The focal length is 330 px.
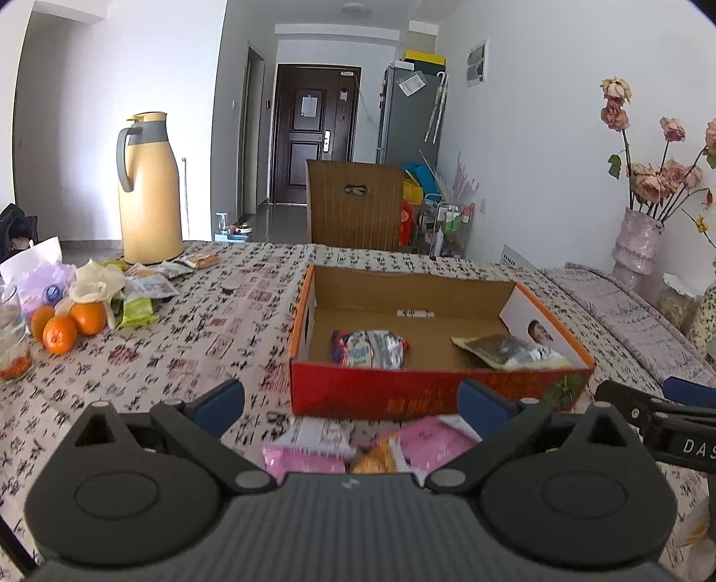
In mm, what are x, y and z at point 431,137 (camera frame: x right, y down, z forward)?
(748, -1525, 2837)

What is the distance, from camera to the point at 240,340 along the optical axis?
408 mm

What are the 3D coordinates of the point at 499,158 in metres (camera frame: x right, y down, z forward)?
(0.855, -0.819, 1.686)

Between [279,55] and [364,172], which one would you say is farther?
[279,55]

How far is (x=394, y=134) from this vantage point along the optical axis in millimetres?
2833

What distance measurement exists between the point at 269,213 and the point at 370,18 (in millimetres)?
2863

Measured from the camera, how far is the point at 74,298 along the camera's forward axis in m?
0.340

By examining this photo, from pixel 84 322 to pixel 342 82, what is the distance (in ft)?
15.748

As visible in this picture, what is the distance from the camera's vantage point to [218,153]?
259.5 centimetres

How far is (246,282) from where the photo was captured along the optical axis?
22.16 inches

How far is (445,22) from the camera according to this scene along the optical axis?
7.984 feet

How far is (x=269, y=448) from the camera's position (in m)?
0.245

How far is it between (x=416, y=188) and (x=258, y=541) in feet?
9.248

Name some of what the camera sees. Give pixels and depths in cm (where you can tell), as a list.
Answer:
- yellow thermos jug (148, 192): 54.1 cm
- pale yellow packet (506, 352): 35.4 cm
- silver-red snack packet (369, 349): 35.8 cm
- glass (14, 340)
- wooden chair (354, 206): 125.1 cm

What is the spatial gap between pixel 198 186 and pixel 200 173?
108 millimetres

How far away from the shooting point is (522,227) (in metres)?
1.459

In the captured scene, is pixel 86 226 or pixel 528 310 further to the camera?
pixel 86 226

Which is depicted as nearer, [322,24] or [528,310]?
[528,310]
